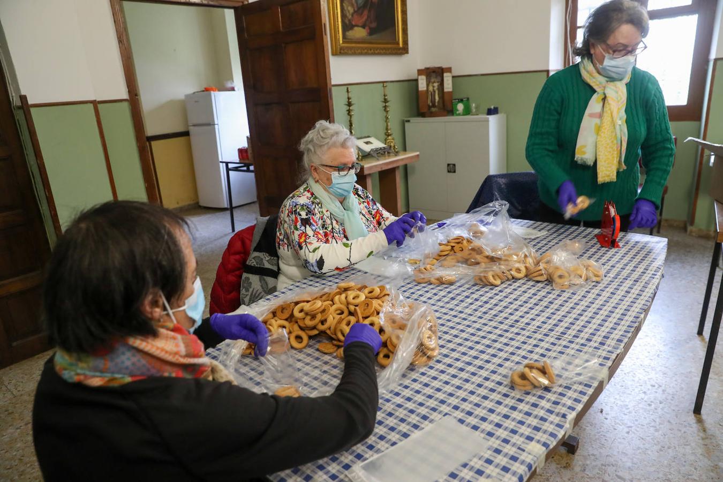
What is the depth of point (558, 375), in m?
1.069
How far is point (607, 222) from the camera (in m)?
1.864
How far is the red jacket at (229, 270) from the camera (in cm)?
195.0
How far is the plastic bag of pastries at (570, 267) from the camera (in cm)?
158.7
